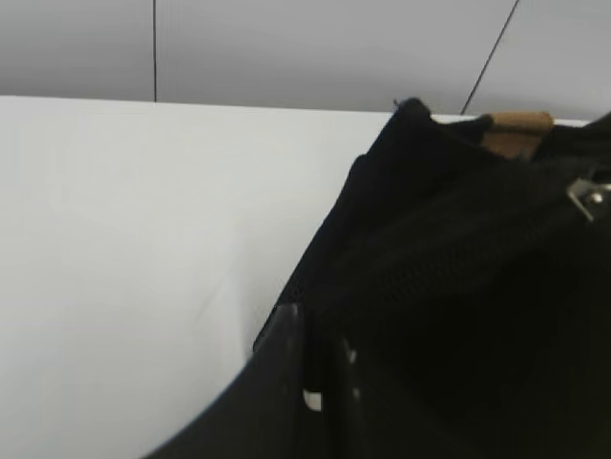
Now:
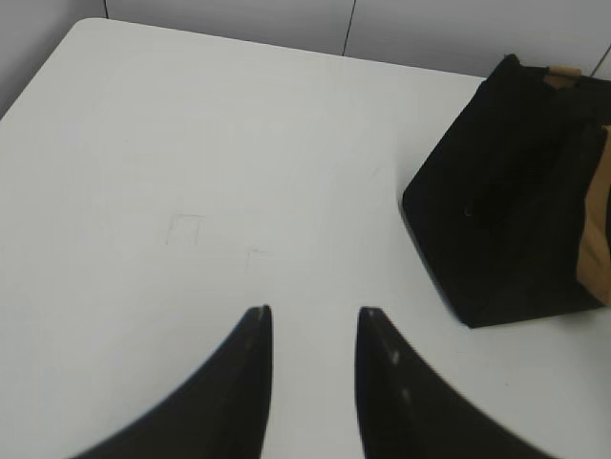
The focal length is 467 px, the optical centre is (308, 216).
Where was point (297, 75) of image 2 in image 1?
out of view
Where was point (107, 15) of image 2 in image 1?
out of view
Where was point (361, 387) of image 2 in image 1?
on the gripper
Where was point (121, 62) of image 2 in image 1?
out of view
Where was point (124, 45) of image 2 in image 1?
out of view
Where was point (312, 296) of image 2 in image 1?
out of view
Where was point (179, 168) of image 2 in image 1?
out of view
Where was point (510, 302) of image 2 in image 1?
out of view
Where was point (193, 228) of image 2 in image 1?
out of view
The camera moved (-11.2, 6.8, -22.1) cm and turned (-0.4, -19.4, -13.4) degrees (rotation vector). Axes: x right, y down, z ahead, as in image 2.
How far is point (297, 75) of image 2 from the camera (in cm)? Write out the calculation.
In image 1: out of view, so can't triangulate
Depth: about 62.8 cm
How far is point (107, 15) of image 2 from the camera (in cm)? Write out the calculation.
In image 1: out of view, so can't triangulate
Depth: about 70.2 cm
